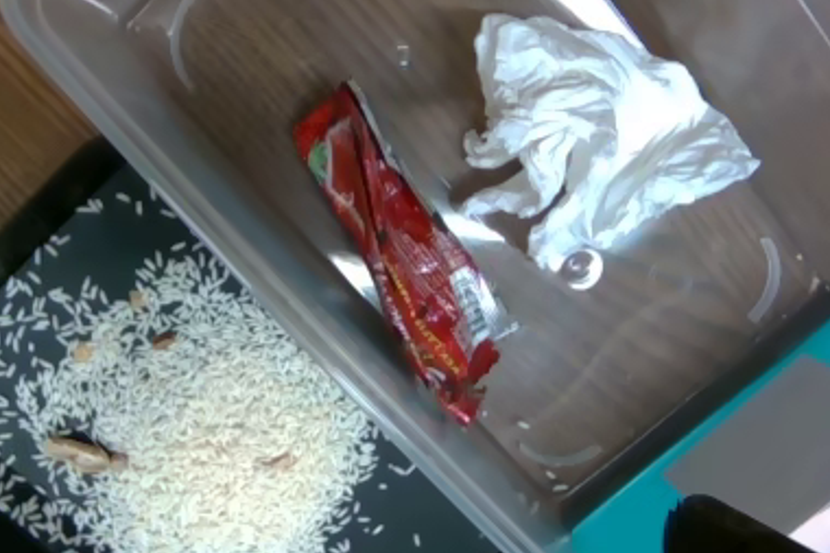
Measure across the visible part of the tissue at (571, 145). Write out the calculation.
Physical span ≈ 11.1 cm
Endpoints: (467, 135), (758, 165)
Apparent span = √((758 - 467)² + (165 - 135)²) = 293 px
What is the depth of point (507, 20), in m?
0.240
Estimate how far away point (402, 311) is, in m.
0.272
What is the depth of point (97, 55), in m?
0.235
